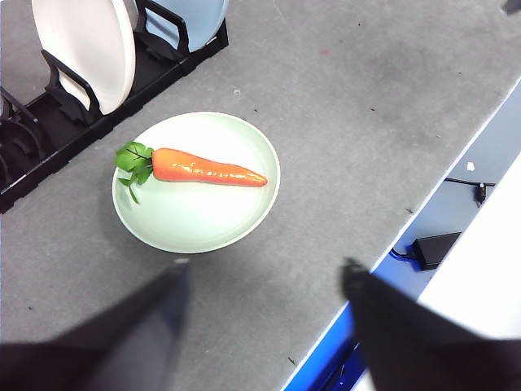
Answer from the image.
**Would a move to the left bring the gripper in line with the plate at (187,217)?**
yes

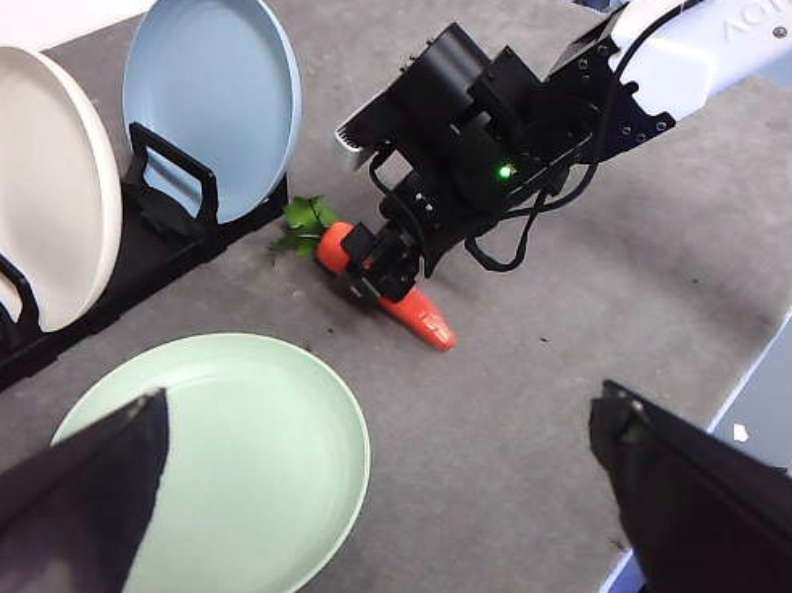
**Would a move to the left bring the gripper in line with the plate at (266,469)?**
yes

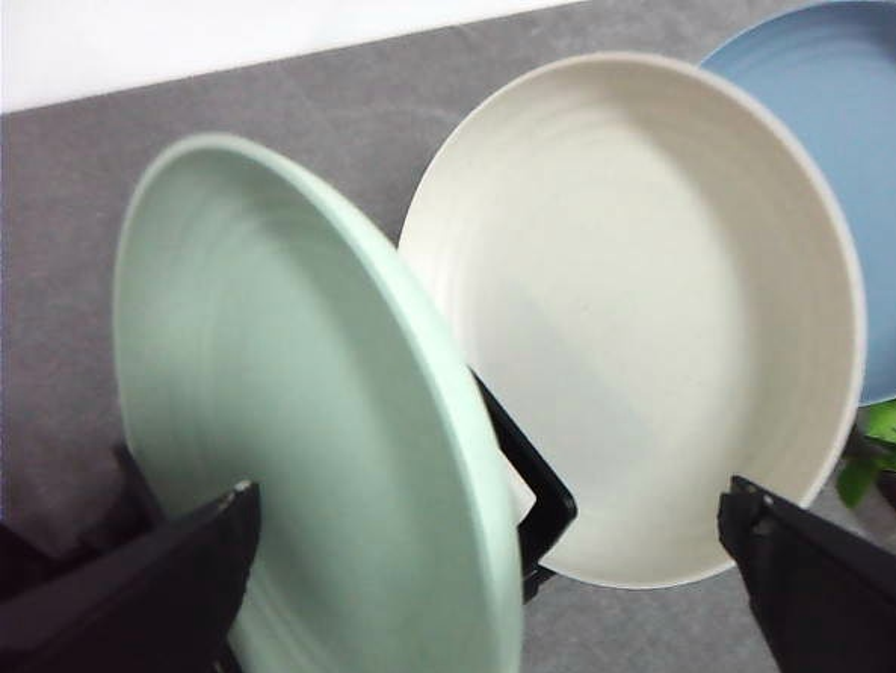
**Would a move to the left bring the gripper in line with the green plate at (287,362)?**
yes

